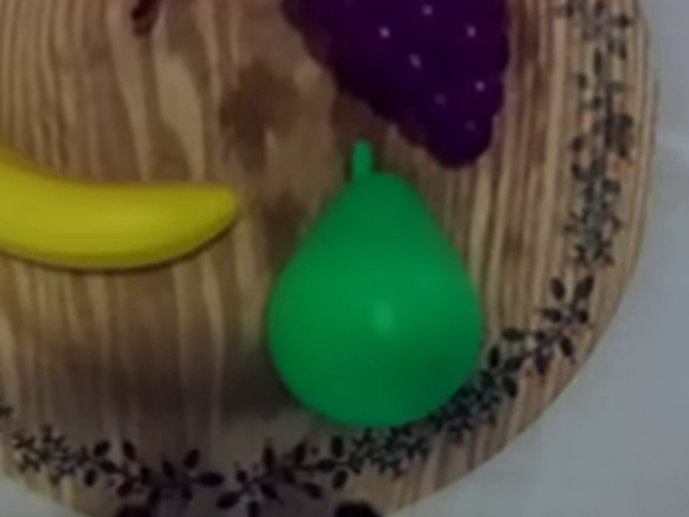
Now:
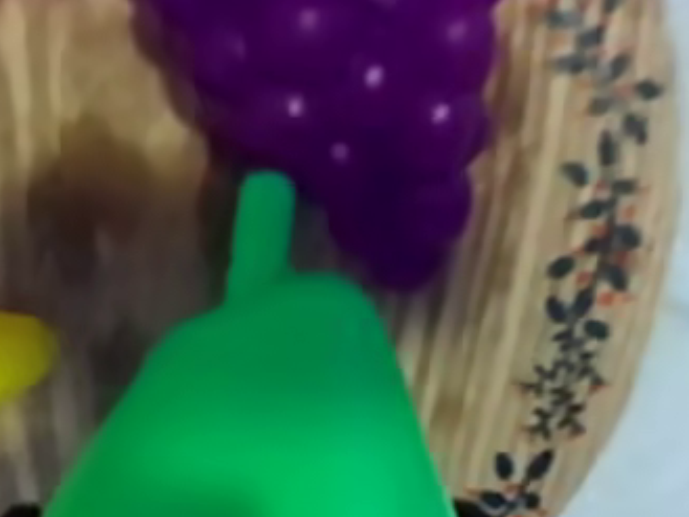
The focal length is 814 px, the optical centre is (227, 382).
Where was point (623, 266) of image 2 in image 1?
[623, 142]
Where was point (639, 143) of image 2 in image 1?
[621, 57]
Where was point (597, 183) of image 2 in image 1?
[595, 85]
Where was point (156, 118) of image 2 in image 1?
[300, 62]
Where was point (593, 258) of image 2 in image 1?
[600, 136]
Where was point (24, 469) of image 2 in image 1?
[214, 306]
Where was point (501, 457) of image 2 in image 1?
[555, 282]
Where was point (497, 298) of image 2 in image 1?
[536, 166]
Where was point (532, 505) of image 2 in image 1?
[583, 320]
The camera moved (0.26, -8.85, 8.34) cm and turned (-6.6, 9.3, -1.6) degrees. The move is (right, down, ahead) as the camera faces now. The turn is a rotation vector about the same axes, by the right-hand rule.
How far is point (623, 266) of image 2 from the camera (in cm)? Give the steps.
Same point in image 1: (623, 142)
Lens distortion: too large to triangulate
Estimated depth ≈ 19.4 cm
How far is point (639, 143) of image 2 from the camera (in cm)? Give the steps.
Same point in image 1: (621, 57)
Lens distortion: too large to triangulate
Estimated depth ≈ 18.5 cm
